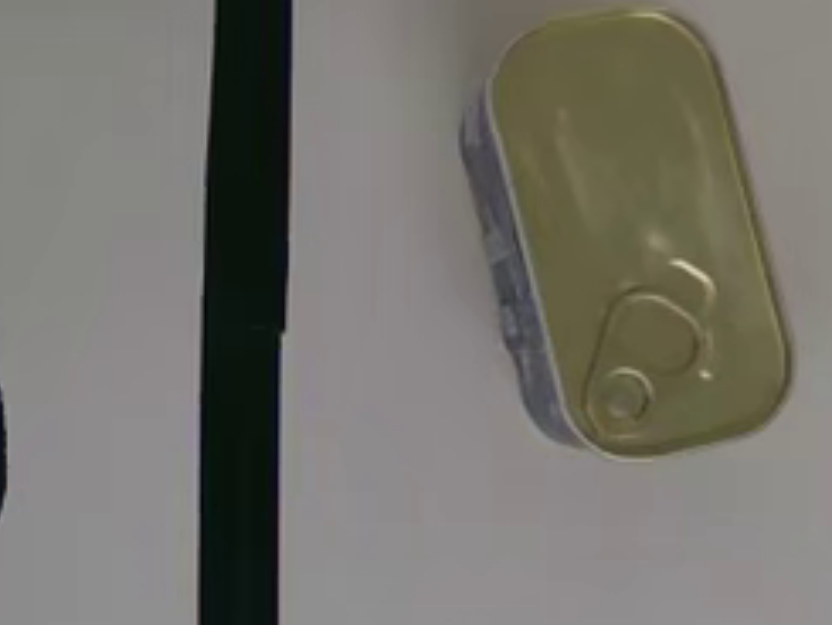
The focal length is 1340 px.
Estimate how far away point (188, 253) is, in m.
0.32
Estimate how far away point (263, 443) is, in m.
0.32
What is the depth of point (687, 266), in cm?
30.0
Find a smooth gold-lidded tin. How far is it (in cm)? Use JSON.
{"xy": [626, 249], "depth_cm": 29.7}
